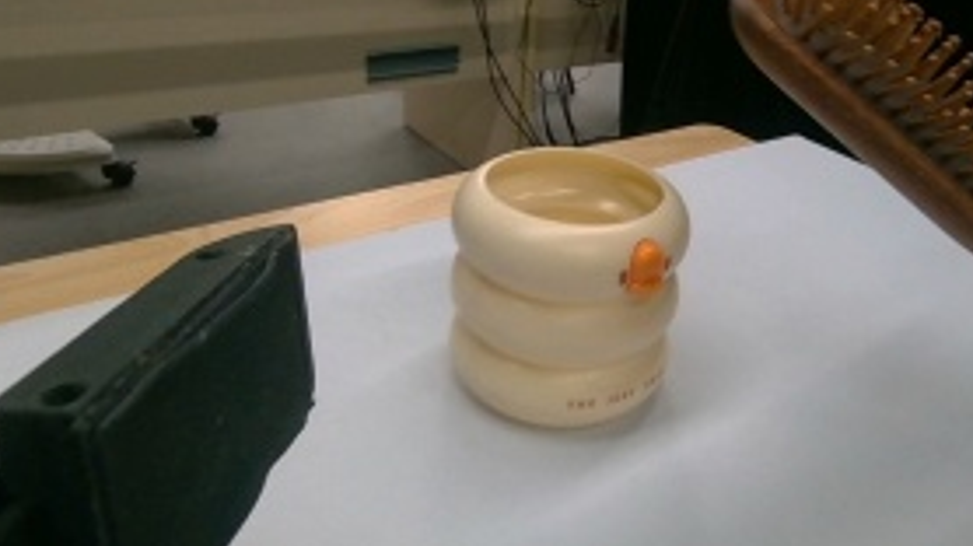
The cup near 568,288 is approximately 3.8 in in width.
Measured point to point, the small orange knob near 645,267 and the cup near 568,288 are 1.2 in apart.
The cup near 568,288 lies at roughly 11.6 in from the camera.
